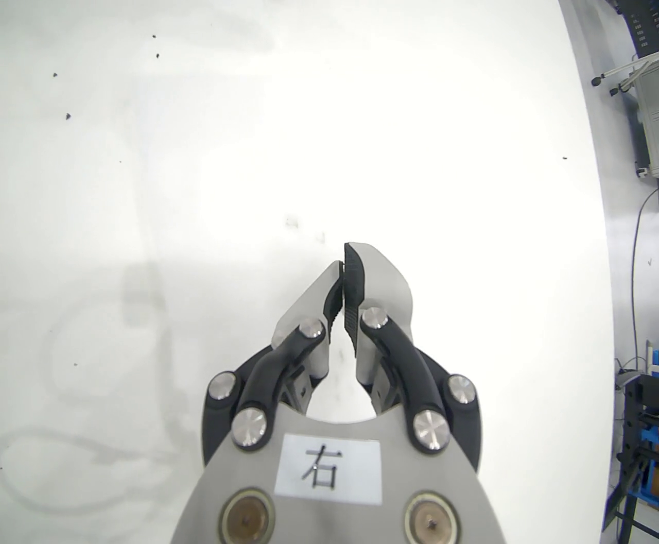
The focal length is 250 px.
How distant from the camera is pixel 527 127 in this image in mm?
234

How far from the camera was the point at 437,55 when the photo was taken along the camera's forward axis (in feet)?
0.675

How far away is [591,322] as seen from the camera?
0.808 feet

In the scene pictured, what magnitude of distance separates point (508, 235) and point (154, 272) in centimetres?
27.2

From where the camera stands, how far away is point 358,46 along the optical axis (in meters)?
0.184

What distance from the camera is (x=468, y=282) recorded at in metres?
0.198

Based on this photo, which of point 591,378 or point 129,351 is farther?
point 591,378

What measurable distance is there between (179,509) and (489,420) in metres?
0.234

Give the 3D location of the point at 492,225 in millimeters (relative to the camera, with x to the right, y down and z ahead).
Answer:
(142, -26, 210)

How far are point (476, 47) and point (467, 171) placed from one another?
0.130 meters

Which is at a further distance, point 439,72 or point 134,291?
point 439,72

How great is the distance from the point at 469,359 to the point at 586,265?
18.9cm

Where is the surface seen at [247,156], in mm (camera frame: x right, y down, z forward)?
(-51, -62, 154)

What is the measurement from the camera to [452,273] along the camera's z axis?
19.3cm

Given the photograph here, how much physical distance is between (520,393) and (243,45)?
1.162 feet

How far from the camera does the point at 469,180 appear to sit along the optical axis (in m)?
0.205

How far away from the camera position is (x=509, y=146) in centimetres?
22.4

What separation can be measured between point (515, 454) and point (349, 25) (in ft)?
1.279

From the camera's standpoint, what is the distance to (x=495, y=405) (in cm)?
19.8

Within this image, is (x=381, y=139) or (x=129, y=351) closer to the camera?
(x=129, y=351)

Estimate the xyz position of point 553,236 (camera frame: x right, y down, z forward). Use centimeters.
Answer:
(22.3, -1.9, 23.4)
